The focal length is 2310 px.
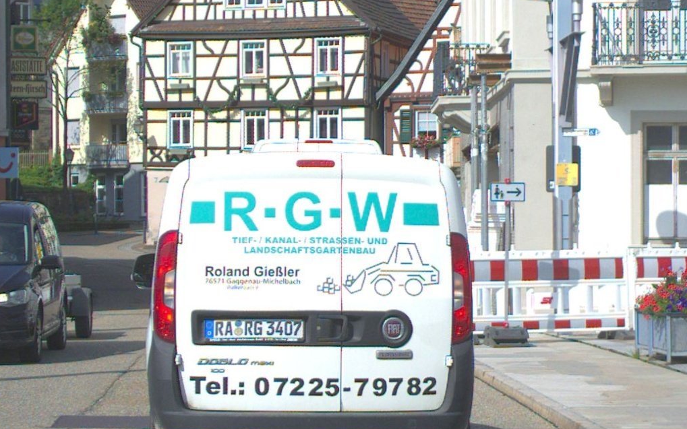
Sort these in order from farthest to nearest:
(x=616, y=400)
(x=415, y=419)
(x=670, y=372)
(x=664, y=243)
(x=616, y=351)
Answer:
(x=664, y=243), (x=616, y=351), (x=670, y=372), (x=616, y=400), (x=415, y=419)

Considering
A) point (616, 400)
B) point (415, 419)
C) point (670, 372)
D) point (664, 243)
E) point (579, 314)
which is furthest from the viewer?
point (664, 243)

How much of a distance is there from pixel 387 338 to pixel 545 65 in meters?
22.1

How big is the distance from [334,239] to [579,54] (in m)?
17.9

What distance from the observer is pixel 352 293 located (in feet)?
39.3

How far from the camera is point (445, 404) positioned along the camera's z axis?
39.6 feet

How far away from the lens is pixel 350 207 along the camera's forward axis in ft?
39.5

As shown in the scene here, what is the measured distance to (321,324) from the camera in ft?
38.8

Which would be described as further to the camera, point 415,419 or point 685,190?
point 685,190

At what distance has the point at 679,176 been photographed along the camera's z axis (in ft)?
111

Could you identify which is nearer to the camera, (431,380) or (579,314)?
(431,380)

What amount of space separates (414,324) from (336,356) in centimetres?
44

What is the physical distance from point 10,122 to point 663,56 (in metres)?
22.3

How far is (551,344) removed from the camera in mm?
26462

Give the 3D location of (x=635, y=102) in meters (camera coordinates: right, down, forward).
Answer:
(4.25, -1.63, 33.69)

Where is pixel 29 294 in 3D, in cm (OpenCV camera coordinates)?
(-353, 90, 2595)

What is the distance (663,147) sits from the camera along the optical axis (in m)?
33.7

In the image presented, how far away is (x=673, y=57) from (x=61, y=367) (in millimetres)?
13283

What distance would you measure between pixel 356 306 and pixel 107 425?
200 inches

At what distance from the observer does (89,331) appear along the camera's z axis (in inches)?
1128

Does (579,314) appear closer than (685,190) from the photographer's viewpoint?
Yes

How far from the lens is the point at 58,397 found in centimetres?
1944

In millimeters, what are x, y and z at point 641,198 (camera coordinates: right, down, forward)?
(4347, -239, 33679)
